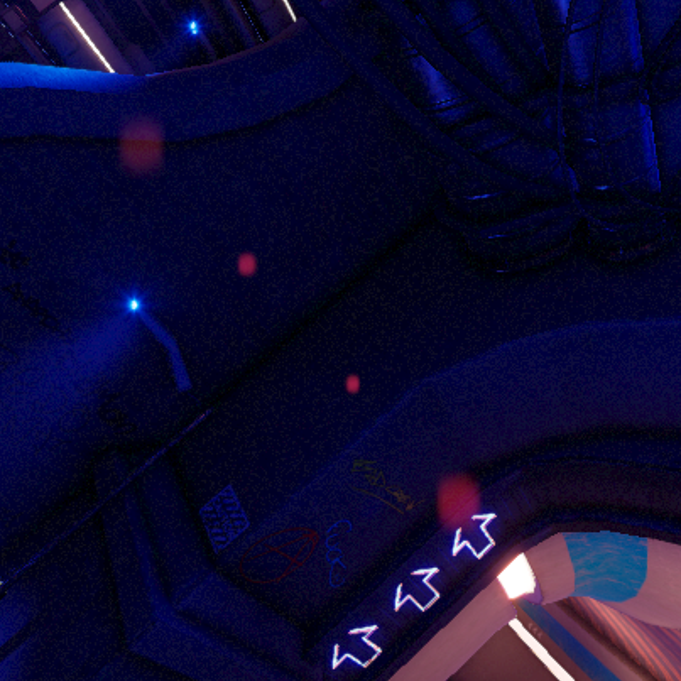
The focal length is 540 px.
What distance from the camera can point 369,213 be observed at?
9.62m

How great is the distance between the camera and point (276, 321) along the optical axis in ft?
31.5

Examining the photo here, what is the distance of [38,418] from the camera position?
8.16 meters

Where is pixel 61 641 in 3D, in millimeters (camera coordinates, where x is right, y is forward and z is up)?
(-3692, 6961, -3961)

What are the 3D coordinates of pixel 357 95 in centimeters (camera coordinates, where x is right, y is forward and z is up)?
(24, 860, 391)

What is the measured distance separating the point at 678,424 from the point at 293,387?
5630 mm

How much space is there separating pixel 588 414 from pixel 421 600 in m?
4.55

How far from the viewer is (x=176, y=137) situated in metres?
7.21

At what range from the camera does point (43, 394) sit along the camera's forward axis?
26.4 feet

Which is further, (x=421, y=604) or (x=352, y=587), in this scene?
(x=421, y=604)

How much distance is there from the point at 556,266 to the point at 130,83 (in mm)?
6327

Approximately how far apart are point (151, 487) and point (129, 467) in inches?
24.4

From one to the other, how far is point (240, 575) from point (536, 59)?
24.4ft

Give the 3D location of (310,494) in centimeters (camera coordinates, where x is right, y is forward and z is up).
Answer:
(-45, 751, -213)

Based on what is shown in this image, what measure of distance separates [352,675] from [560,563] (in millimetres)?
5830

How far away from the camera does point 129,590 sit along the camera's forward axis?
662 centimetres

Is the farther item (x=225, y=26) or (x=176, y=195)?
(x=225, y=26)

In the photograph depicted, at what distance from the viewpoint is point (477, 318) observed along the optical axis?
26.1 ft

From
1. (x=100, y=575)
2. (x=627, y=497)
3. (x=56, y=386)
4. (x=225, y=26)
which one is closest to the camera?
(x=100, y=575)

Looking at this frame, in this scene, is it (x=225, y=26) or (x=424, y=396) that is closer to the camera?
(x=424, y=396)

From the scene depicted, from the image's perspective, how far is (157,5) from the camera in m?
13.5

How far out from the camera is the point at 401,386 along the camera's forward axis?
25.5 feet

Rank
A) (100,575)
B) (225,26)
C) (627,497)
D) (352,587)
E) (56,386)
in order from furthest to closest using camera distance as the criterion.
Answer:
(225,26)
(627,497)
(352,587)
(56,386)
(100,575)
